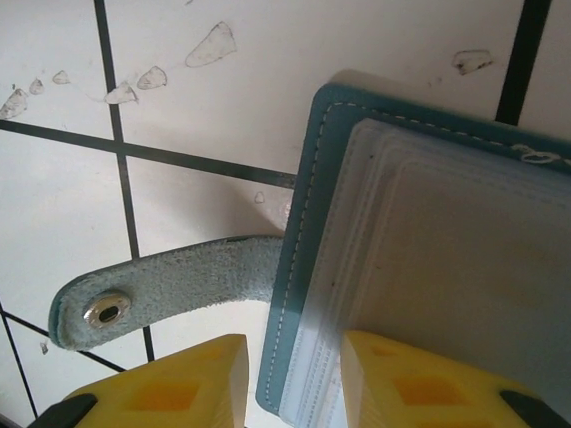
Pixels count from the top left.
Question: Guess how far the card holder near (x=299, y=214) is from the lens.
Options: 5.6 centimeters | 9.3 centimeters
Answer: 9.3 centimeters

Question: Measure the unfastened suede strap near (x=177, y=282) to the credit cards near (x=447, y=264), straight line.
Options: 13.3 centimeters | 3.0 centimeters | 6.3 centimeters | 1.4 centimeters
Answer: 6.3 centimeters

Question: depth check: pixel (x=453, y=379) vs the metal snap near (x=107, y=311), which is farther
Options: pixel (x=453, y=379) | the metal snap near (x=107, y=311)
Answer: the metal snap near (x=107, y=311)

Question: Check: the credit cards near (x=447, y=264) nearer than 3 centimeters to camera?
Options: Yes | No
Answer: No

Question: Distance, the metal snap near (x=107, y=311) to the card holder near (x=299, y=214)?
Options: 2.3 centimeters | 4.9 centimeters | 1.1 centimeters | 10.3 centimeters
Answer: 4.9 centimeters

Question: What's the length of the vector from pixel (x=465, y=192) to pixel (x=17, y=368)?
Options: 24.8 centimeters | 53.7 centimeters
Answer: 24.8 centimeters

